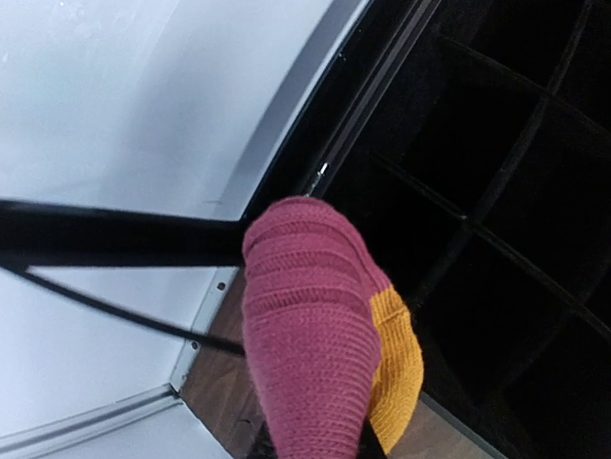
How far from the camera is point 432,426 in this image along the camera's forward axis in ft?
0.72

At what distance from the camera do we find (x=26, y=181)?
11.8cm

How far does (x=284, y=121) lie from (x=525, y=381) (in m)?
0.20

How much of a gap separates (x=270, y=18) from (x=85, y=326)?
280 mm

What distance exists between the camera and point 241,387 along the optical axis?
327 mm

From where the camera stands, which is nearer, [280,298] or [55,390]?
[280,298]

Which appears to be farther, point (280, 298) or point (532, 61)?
point (532, 61)

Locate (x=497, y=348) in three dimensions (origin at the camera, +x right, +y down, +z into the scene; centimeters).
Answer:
(11.1, 6.8, 16.0)

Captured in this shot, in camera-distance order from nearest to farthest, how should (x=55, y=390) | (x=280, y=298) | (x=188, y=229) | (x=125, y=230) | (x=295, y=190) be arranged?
(x=280, y=298), (x=125, y=230), (x=188, y=229), (x=295, y=190), (x=55, y=390)

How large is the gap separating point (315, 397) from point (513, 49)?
208 mm

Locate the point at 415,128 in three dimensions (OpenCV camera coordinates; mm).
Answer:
(65, -60, 182)

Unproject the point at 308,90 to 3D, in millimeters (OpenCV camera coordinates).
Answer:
(2, -74, 166)

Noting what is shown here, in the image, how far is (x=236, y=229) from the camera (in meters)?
0.19

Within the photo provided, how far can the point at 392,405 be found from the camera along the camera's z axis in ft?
0.29

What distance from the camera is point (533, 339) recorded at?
0.492 ft

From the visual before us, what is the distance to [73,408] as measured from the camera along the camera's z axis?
274 mm

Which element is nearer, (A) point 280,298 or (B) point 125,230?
(A) point 280,298

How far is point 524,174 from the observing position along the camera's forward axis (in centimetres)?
15.1

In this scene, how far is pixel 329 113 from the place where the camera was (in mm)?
171

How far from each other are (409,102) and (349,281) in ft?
0.45

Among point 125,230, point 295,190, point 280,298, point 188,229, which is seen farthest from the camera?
point 295,190

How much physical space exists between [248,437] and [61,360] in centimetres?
21.7

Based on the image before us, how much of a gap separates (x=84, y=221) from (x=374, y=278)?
0.371 feet
